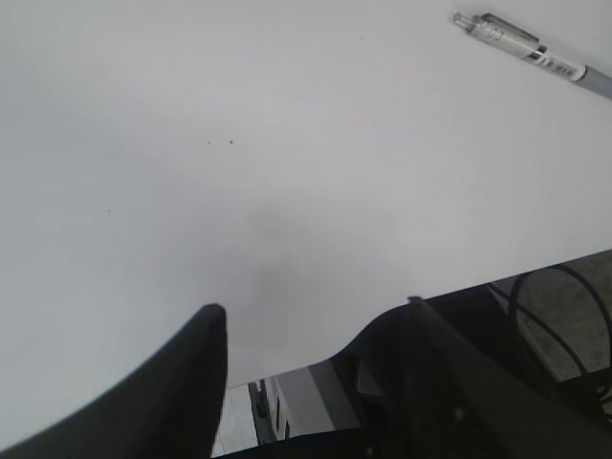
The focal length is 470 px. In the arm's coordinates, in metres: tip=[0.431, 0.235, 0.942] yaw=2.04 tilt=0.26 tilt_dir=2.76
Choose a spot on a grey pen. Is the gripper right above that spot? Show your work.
Grey pen: pixel (535, 53)
Going straight down, the gripper lands at: (256, 208)
Gap right in the image ≈ 0.176 m
Gap up in the image ≈ 0.096 m
Image right, in the arm's axes = (cos(yaw), sin(yaw)) = (cos(2.04), sin(2.04)) = (-0.452, 0.892)
Image up, in the arm's axes = (-sin(yaw), cos(yaw)) = (-0.892, -0.452)
Move = gap right × image right + gap up × image up = 0.176 × (-0.452, 0.892) + 0.096 × (-0.892, -0.452) = (-0.165, 0.114) m
Target = tip + move = (0.431, 0.235) + (-0.165, 0.114) = (0.266, 0.349) m
Distance to move = √((-0.165)² + 0.114²) = 0.201 m
Lined up (within 0.02 m)? 0.201 ≥ 0.02, so no
